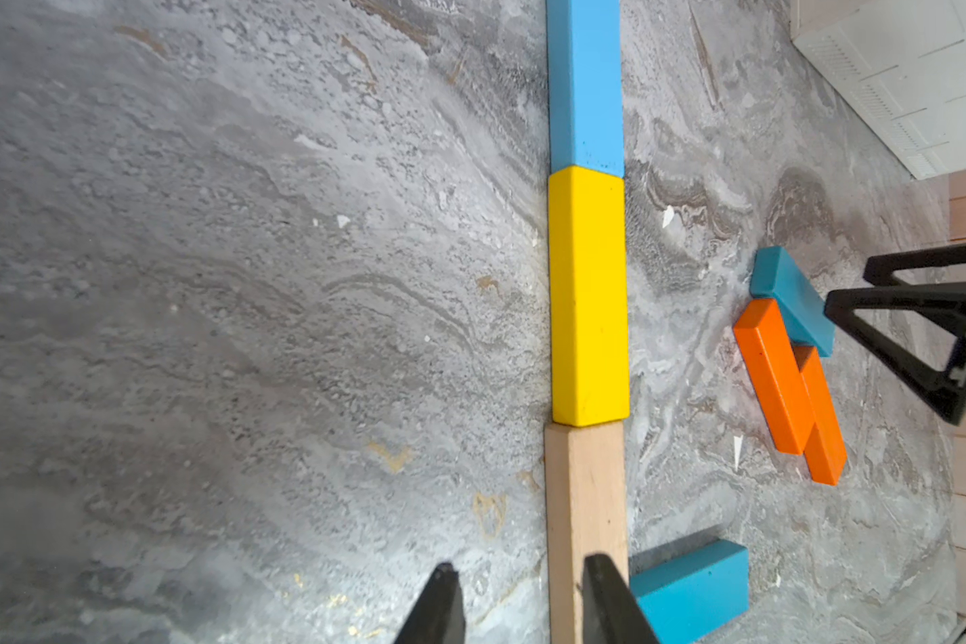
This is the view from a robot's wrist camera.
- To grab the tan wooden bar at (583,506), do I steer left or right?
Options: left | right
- right
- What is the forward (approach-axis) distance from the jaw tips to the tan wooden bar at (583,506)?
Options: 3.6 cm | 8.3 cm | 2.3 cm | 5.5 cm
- 5.5 cm
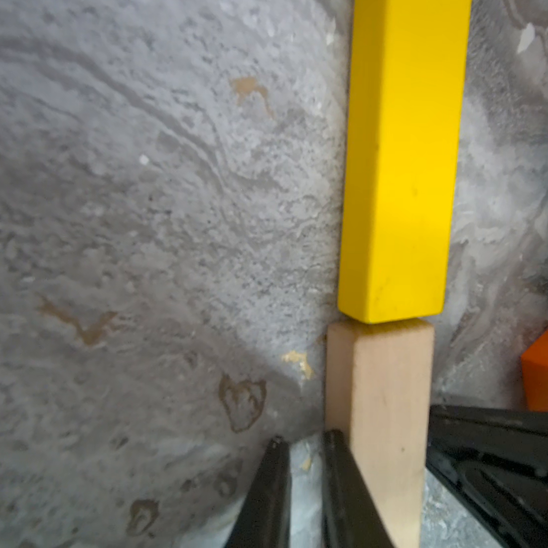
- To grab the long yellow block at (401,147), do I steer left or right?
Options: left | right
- right
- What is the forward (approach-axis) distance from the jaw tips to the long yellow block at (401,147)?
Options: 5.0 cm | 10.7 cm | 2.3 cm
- 2.3 cm
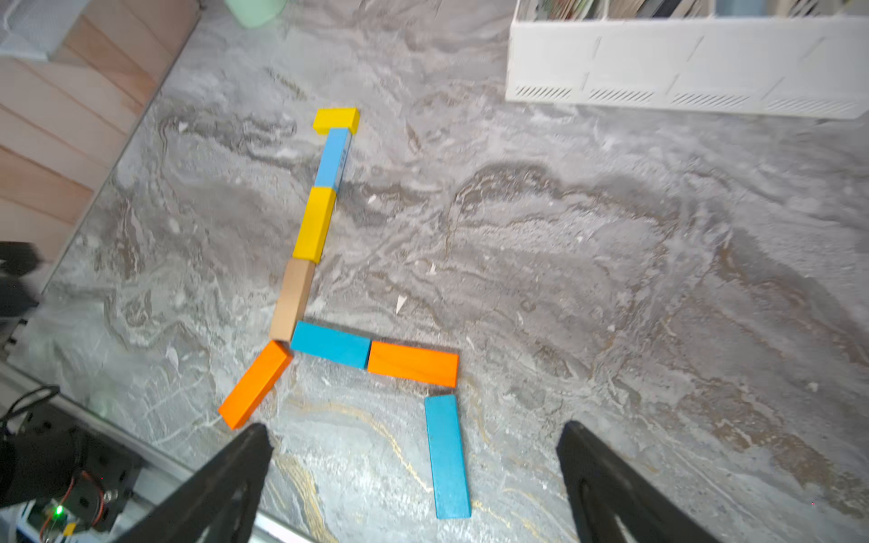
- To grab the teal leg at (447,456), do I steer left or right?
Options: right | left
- right
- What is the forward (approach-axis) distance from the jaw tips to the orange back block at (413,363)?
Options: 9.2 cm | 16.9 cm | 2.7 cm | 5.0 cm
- 16.9 cm
